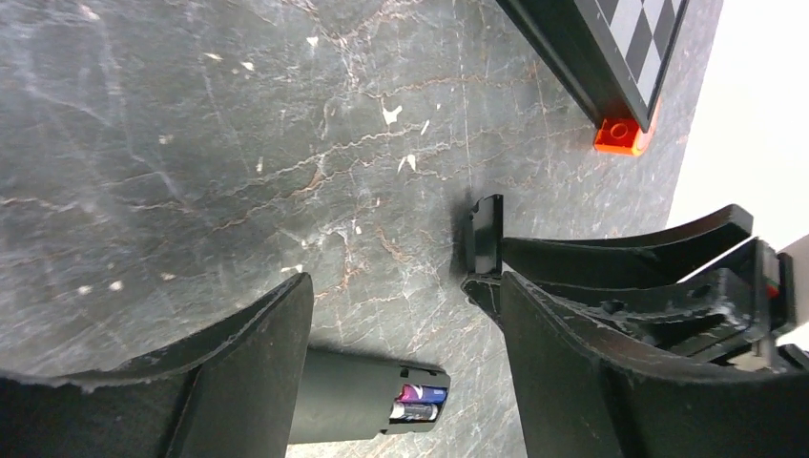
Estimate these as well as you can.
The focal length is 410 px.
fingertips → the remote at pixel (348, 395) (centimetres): 7
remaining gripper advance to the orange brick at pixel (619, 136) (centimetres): 19
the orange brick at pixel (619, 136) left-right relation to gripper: right
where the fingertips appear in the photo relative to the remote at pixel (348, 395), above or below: above
